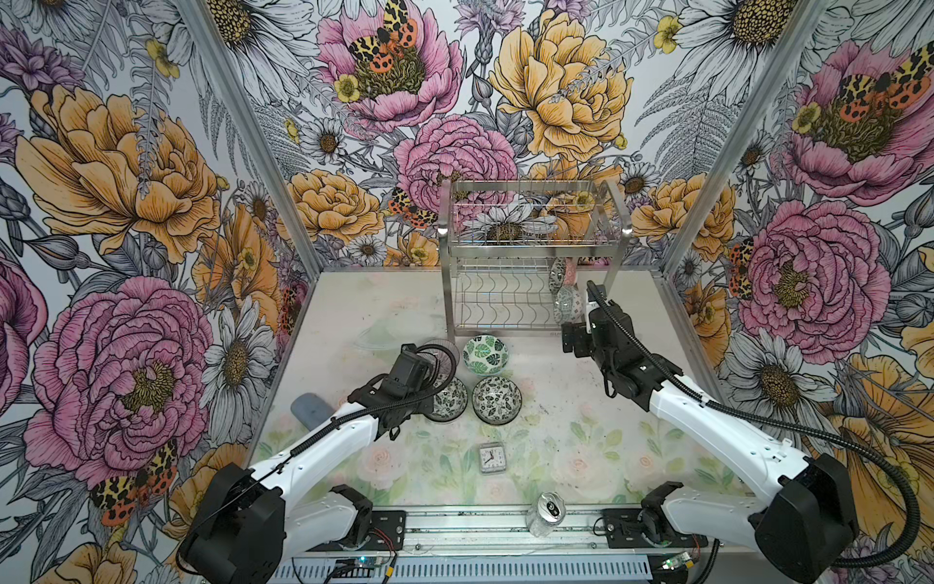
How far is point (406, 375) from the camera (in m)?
0.66
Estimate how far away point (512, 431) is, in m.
0.89
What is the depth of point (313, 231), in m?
1.14
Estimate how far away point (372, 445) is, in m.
0.86
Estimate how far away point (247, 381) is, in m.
0.90
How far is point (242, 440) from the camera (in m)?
0.88
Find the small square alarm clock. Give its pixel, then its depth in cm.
(491, 455), 83.1 cm
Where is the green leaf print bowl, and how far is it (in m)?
(482, 355), 1.006 m
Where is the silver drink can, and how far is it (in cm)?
(550, 507), 65.8 cm
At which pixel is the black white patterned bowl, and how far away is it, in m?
(496, 400), 0.905 m
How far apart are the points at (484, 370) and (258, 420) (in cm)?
59.0
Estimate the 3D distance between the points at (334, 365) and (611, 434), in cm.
72.4
